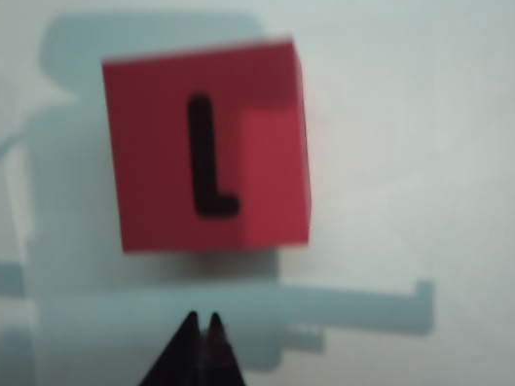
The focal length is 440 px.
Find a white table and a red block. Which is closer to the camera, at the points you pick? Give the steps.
White table: pixel (432, 36), depth ≈ 14.8 cm
Red block: pixel (206, 153), depth ≈ 11.3 cm
Comparison: 11.3 < 14.8
Closer: red block
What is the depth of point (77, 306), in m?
0.18
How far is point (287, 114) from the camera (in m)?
0.11
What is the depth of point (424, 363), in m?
0.16
